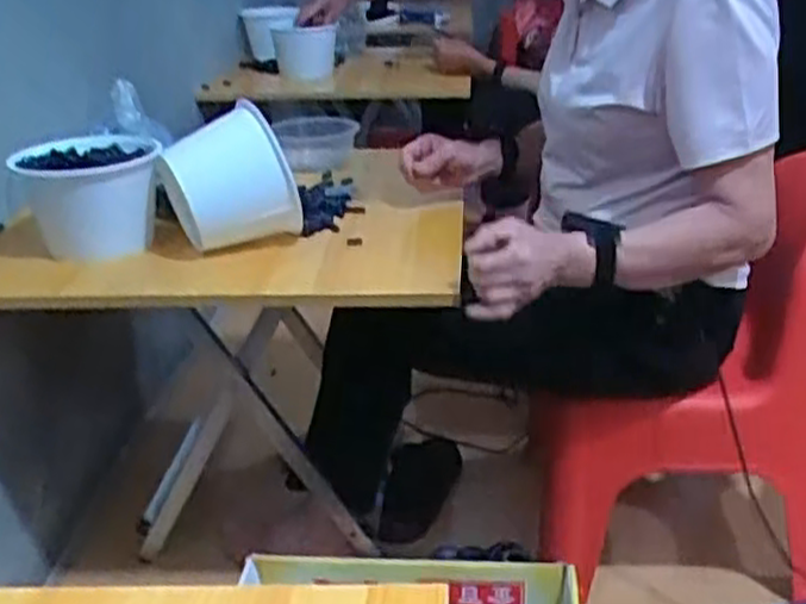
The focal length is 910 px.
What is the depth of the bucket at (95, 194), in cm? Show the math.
Opposite edges: (5, 164), (155, 164)
True size ≈ 18.0 cm
Size in the image = 155 - 5 = 150 px
Depth = focal length * true size / size in the image = 910 * 18.0 / 150 = 109.2 cm
